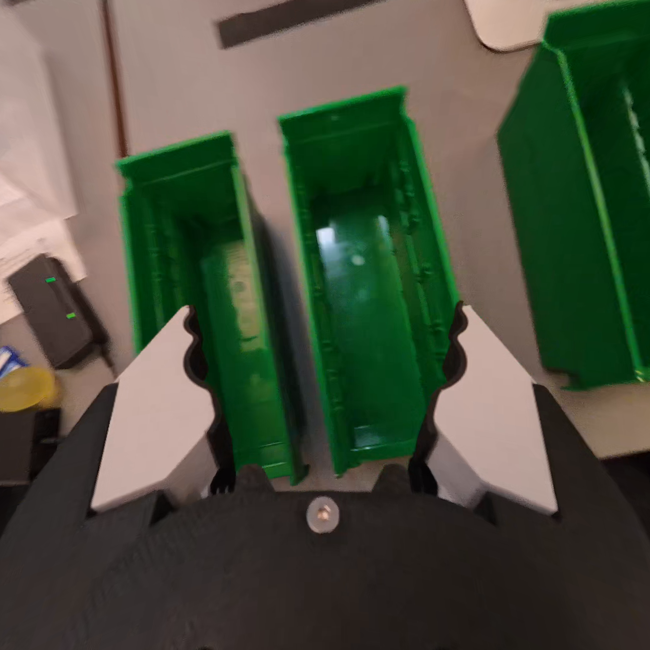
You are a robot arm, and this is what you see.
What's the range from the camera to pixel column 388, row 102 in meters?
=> 0.219 meters
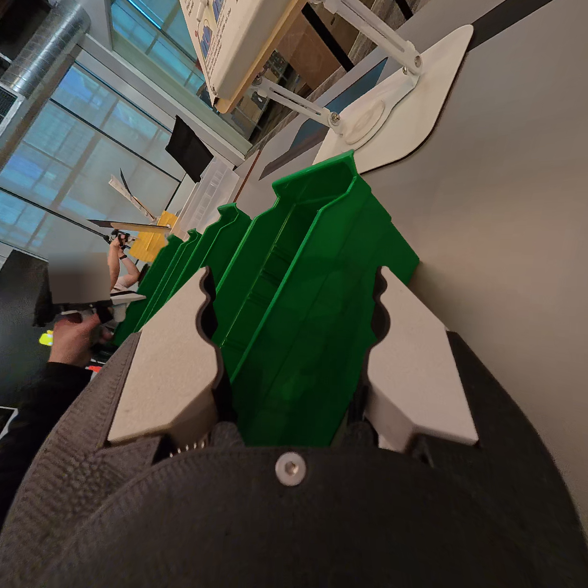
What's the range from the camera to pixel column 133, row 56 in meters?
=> 4.028 meters
